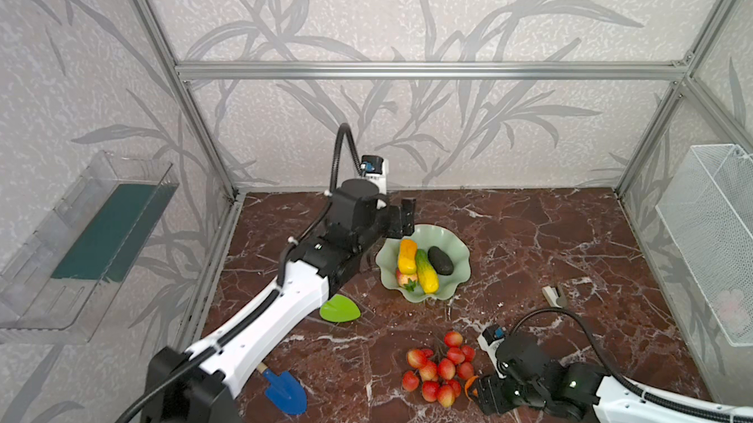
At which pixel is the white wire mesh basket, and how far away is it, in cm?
(747, 279), 80.2 cm
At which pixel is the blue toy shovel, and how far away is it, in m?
(284, 388), 0.860 m
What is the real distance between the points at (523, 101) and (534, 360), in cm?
68.6
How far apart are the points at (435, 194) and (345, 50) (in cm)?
47.8
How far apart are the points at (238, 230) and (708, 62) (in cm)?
123.1
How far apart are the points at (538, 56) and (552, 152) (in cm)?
31.3
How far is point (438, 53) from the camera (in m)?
0.959
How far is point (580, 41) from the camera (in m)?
0.941
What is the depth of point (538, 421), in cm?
83.0
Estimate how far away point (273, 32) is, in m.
0.911
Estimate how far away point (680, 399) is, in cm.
51.2
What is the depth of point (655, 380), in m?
0.888
